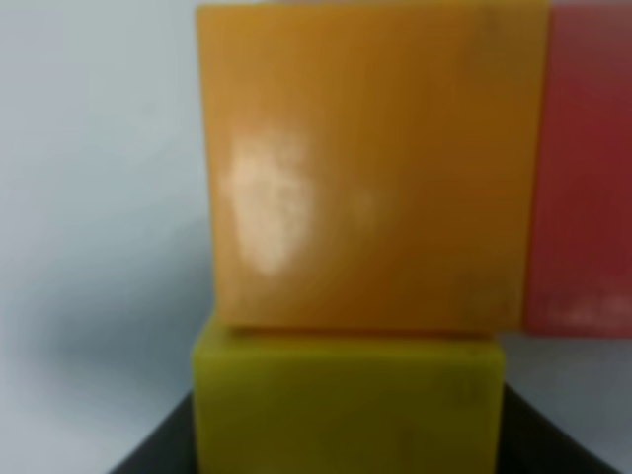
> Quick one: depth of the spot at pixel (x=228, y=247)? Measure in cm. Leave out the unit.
8.3
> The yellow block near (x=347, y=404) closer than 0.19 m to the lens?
yes
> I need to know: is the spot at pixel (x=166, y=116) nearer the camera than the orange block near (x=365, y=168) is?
no
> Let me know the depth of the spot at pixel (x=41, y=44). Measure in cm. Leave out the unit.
11.1
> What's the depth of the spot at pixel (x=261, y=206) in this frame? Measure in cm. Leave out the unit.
8.2
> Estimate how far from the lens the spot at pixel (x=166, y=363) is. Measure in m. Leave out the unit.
0.124
